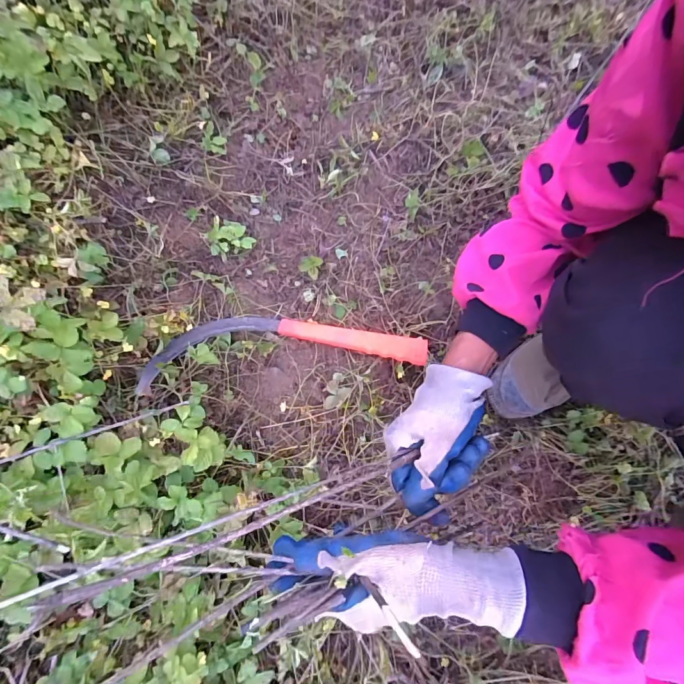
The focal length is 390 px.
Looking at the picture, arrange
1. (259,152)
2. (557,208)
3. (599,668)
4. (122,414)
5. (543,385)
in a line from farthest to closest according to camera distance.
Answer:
(259,152), (543,385), (122,414), (557,208), (599,668)

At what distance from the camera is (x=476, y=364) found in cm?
34.3

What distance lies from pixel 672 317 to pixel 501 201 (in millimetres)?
396

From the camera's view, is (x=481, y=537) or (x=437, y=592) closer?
(x=437, y=592)

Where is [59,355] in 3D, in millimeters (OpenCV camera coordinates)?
(-263, 12, 358)

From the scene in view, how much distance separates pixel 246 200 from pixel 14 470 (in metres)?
0.422

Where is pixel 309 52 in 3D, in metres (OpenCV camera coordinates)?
(-0.052, -0.467, 0.620)

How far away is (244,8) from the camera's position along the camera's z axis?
564 mm

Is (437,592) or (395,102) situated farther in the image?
(395,102)

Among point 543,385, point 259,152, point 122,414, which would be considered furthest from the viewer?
point 259,152

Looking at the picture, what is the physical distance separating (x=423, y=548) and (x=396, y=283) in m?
0.354

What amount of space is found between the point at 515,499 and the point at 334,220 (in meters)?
0.457

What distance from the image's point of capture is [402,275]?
542 mm

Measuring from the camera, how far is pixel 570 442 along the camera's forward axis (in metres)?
0.502

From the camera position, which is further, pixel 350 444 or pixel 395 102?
pixel 395 102

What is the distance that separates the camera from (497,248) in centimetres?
35.6

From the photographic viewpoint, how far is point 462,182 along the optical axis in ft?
1.799

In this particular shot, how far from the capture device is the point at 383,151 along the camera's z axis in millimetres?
570

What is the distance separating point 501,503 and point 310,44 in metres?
0.744

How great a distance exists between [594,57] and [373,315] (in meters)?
0.577

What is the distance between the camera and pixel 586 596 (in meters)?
0.239

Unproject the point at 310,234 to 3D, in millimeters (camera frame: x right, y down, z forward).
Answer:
(-46, -159, 568)

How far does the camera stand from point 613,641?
230mm
